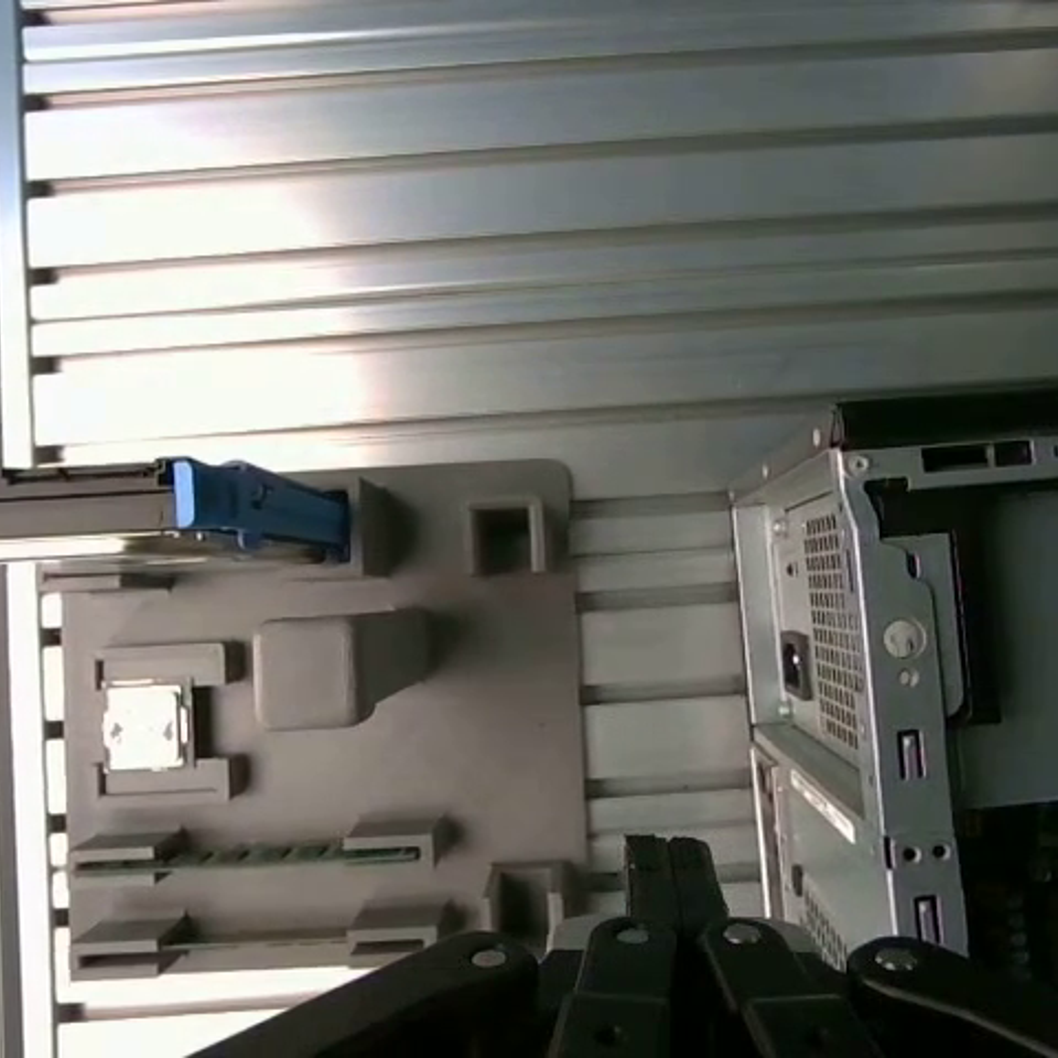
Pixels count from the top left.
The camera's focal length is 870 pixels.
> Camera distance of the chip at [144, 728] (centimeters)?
It's roughly 35.3 cm from the lens.
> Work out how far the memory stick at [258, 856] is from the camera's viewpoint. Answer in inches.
Close to 13.8 in.
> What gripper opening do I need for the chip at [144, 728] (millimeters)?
That'd be about 34 mm.
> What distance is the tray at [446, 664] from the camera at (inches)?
14.5 in from the camera.
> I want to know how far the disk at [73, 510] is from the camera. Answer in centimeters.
Depth: 22.3 cm.
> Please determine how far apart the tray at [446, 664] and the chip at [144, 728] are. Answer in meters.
They're about 0.124 m apart.
